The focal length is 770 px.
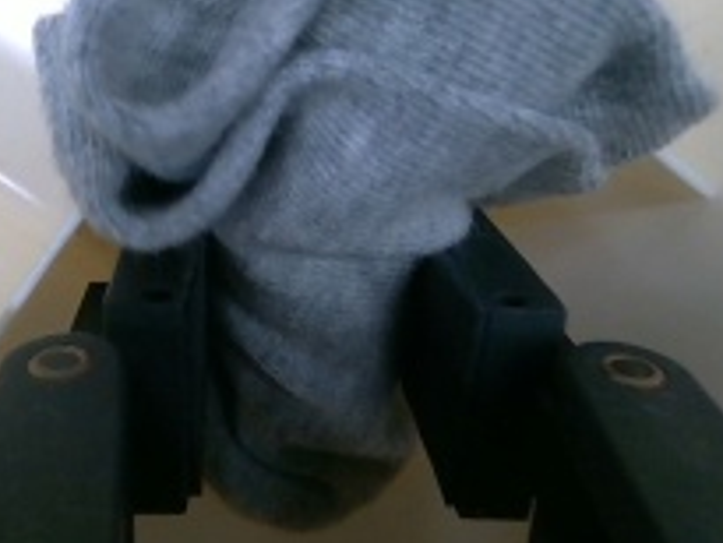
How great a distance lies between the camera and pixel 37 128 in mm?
119

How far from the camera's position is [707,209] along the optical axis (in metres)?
0.093

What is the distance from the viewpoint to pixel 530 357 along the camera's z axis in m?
0.074

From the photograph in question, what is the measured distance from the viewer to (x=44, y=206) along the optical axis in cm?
12.4

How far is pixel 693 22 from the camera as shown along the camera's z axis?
0.118 meters

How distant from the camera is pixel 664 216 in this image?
0.323ft

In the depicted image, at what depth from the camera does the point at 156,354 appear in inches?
2.74

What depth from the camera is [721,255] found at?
8.8 cm
